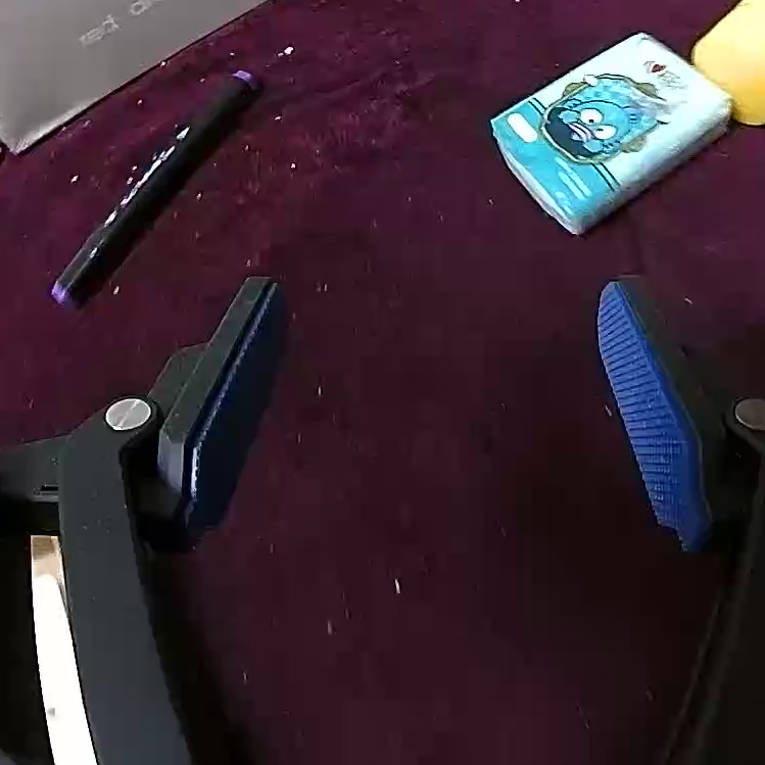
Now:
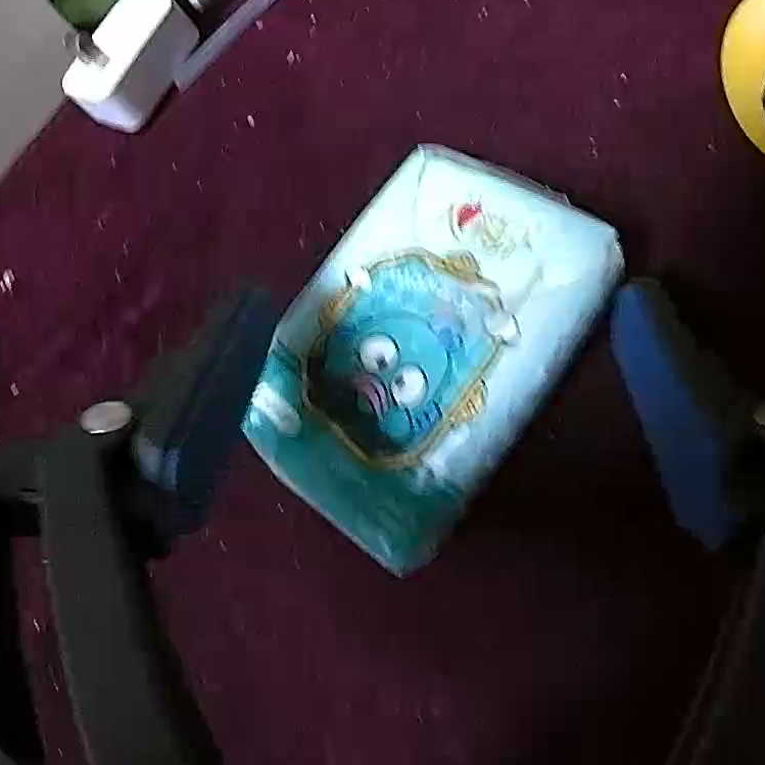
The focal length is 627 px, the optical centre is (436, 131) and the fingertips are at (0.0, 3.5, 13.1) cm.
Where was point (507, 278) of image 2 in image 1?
[670, 98]
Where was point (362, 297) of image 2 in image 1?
[589, 89]
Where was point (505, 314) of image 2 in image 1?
[665, 111]
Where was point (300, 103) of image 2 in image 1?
[551, 1]
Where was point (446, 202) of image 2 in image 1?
[647, 60]
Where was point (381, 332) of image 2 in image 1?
[595, 107]
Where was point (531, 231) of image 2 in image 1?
[689, 83]
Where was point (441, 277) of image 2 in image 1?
[635, 90]
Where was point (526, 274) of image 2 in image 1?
[680, 98]
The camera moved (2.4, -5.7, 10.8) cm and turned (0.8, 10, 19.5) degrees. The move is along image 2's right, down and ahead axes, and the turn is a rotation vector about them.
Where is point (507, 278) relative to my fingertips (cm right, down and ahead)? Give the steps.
In image 1: (670, 98)
Lens distortion: small
With the camera's turn undone = (670, 98) rotated by (-0.8, -10, -19.5) degrees = (532, 53)
Shift in y = 53 - 278 = -225 px
Pixels from centre = 53 - 131 = -78 px
Depth = (focal length · move down - pixels from centre · move ahead) / shift = (627 · (-5.7) - (-78) · 10.8) / (-225) = (-3573.9 - (-842.4)) / (-225) = -2731.5 / (-225) = 12.1 cm
Right of the camera = (x - centre x) · depth / focal length = (507 - 436) · 12.1 / 627 = 1.4 cm
Down from the camera = (y - centre y) · depth / focal length = (278 - 131) · 12.1 / 627 = 2.8 cm
Offset = (right, down, depth) - fingertips = (1.4, 2.8, 12.1) - (0.0, 3.5, 13.1) = (1.4, -0.7, -1.0) cm
Between the fingers? yes
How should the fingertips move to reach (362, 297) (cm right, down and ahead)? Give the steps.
In image 1: (589, 89)
Lens distortion: small
With the camera's turn undone = (589, 89) rotated by (-0.8, -10, -19.5) degrees = (458, 69)
Shift in y = 69 - 297 = -228 px
Pixels from centre = 69 - 131 = -62 px
Depth = (focal length · move down - pixels from centre · move ahead) / shift = (627 · (-5.7) - (-62) · 10.8) / (-228) = (-3573.9 - (-669.6)) / (-228) = -2904.3 / (-228) = 12.7 cm
Right of the camera = (x - centre x) · depth / focal length = (362 - 436) · 12.7 / 627 = -1.5 cm
Down from the camera = (y - centre y) · depth / focal length = (297 - 131) · 12.7 / 627 = 3.4 cm
Offset = (right, down, depth) - fingertips = (-1.5, 3.4, 12.7) - (0.0, 3.5, 13.1) = (-1.5, -0.1, -0.4) cm
Between the fingers? yes
